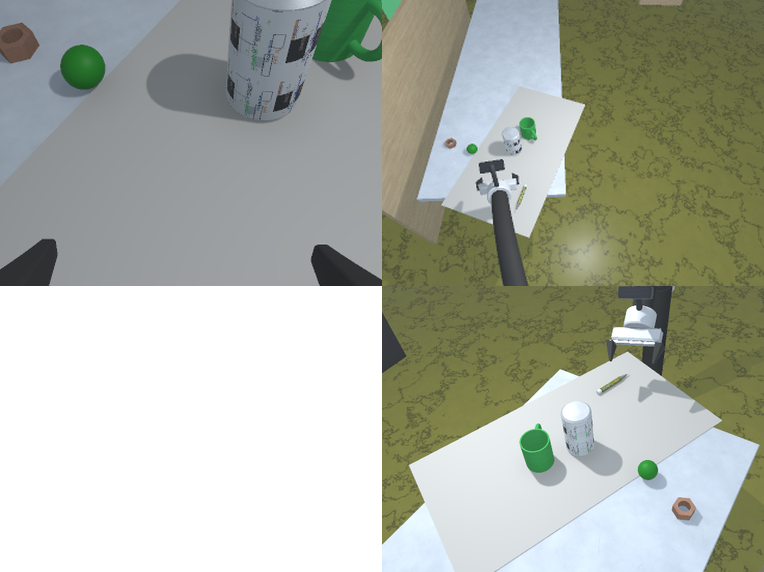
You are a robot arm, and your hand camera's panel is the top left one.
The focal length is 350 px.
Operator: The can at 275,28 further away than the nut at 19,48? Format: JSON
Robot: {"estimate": false}
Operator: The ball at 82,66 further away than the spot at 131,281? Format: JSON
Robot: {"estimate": true}
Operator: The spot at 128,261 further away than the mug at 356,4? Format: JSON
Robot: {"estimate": false}
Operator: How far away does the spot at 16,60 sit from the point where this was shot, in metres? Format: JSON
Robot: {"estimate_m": 0.380}
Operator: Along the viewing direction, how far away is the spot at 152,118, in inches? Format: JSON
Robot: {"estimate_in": 13.0}
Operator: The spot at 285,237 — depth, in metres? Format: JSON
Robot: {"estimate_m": 0.264}
